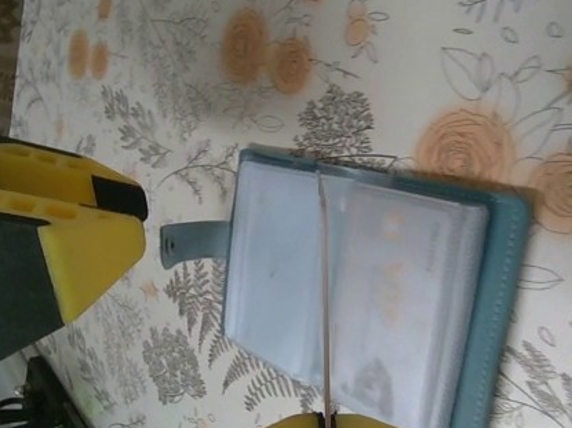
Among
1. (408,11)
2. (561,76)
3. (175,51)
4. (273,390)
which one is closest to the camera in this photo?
(561,76)

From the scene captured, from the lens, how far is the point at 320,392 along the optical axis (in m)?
0.253

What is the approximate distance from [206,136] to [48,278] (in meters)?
0.163

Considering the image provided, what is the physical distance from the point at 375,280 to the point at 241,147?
11.9cm

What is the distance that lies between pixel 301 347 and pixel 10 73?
0.529 metres

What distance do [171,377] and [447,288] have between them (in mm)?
226

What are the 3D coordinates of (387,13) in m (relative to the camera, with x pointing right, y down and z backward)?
(0.042, -0.083, -0.223)

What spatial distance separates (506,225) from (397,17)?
9.8 centimetres

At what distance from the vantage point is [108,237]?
0.611ft

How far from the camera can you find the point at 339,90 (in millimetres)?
243

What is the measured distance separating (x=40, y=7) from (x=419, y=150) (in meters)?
0.438

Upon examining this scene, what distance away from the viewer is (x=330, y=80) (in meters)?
0.248

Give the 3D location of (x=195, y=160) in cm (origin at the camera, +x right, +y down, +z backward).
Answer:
(-5.4, -3.2, -32.9)

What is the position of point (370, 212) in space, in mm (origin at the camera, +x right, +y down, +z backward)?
(34, 0, -216)

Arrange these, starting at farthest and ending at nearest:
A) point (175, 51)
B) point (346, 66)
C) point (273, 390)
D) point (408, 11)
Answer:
1. point (175, 51)
2. point (273, 390)
3. point (346, 66)
4. point (408, 11)

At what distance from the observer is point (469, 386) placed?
18.7 centimetres

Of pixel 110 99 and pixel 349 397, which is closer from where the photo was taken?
pixel 349 397

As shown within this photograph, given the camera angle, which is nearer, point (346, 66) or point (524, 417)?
point (524, 417)

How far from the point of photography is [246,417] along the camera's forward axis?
295 mm

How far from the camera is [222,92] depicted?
308 mm

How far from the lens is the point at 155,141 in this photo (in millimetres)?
363

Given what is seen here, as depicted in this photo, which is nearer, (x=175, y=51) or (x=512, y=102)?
(x=512, y=102)

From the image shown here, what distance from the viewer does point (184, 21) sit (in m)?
0.336
